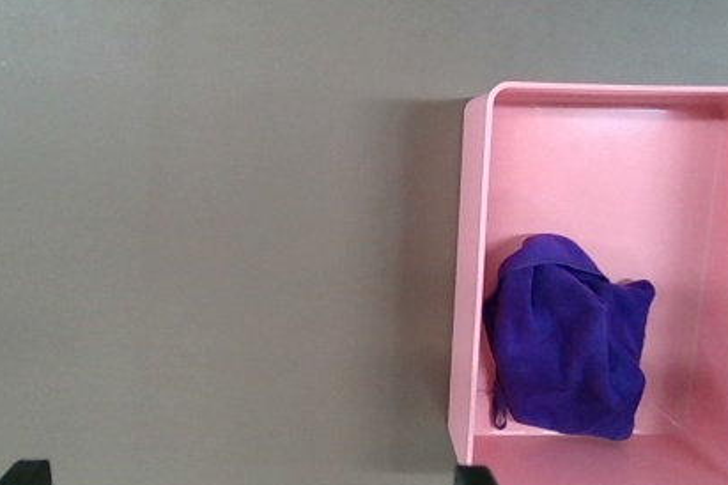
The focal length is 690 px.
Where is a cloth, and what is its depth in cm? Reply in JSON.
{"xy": [571, 356], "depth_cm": 57.1}
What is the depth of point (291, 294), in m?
0.596
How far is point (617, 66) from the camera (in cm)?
56.8
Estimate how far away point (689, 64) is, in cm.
56.9
